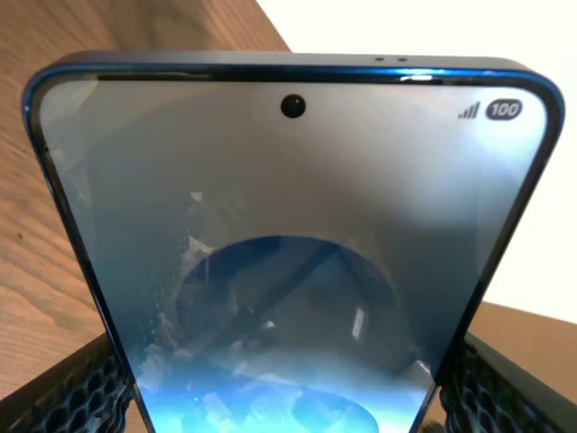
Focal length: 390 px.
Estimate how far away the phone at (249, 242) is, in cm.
7.0
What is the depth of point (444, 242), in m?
0.068
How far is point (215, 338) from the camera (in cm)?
8.2
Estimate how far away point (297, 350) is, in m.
0.084
